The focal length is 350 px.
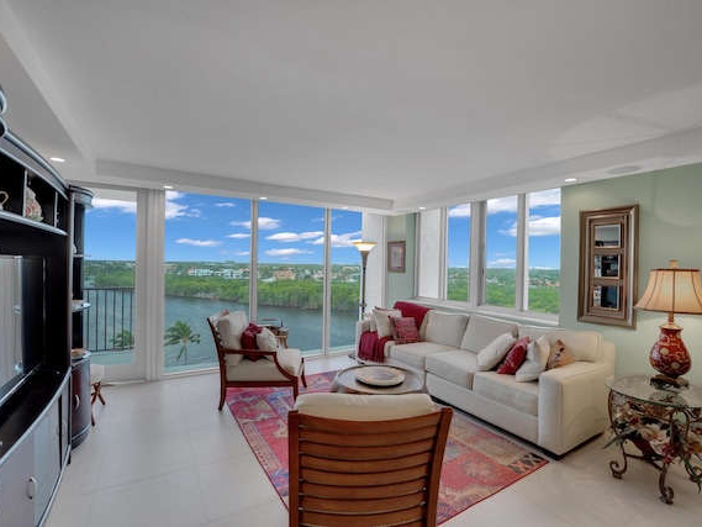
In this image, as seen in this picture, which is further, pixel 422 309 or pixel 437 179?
pixel 422 309

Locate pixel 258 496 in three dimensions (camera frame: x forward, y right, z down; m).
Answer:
(2.26, -0.60, 1.51)

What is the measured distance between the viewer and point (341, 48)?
5.56ft

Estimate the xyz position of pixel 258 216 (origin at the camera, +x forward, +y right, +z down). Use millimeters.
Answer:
(5078, -1344, -680)

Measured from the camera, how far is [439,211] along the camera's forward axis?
565 centimetres

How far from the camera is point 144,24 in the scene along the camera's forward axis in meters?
1.53

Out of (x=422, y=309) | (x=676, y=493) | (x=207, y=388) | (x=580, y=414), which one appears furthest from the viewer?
(x=422, y=309)

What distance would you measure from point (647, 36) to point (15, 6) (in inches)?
105

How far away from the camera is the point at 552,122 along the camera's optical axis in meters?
2.50

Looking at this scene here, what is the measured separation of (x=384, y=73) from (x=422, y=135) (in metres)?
0.98

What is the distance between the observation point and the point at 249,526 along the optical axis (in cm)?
201

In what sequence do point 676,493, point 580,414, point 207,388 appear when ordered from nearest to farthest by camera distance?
point 676,493
point 580,414
point 207,388

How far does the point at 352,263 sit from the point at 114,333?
11.7 ft

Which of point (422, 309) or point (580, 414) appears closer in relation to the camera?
point (580, 414)

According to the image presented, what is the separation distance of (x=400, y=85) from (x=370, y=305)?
15.7 ft

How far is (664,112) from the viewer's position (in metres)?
2.31

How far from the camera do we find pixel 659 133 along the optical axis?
2.65m

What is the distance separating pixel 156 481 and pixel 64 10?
8.85 feet

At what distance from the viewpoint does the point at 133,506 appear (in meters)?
2.14

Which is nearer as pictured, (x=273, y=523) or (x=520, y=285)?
(x=273, y=523)

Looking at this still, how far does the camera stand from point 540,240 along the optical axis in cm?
422

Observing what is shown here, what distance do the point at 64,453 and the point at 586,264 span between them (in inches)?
186

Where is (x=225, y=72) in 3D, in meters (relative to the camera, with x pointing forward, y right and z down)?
(1.92, -0.69, -1.05)
